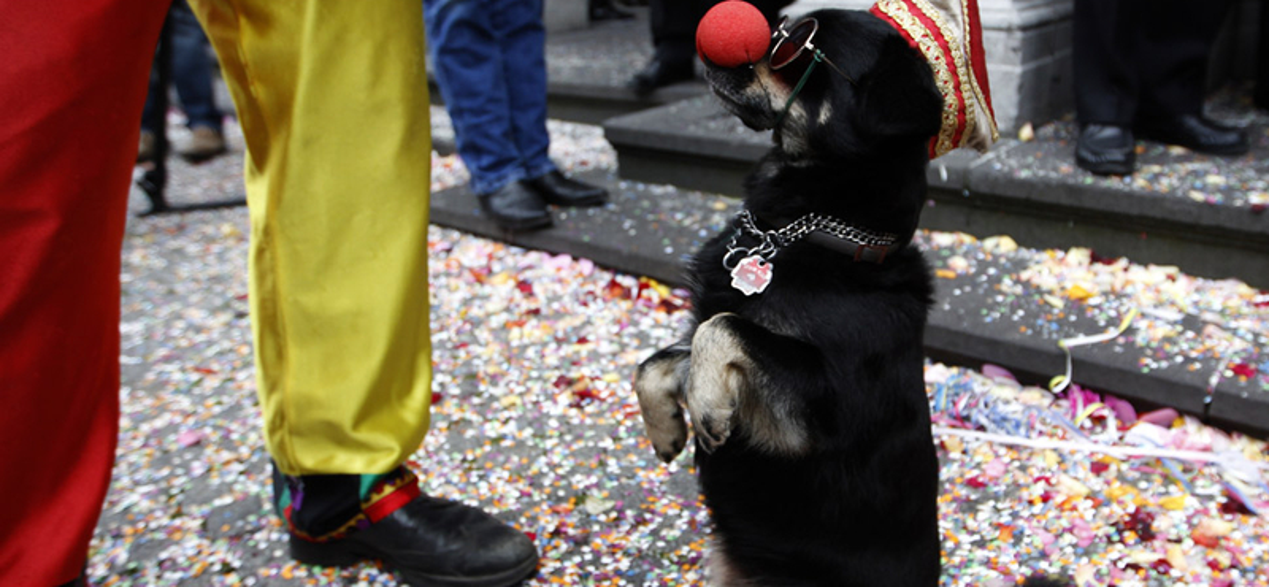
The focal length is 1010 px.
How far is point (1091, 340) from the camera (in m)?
2.680
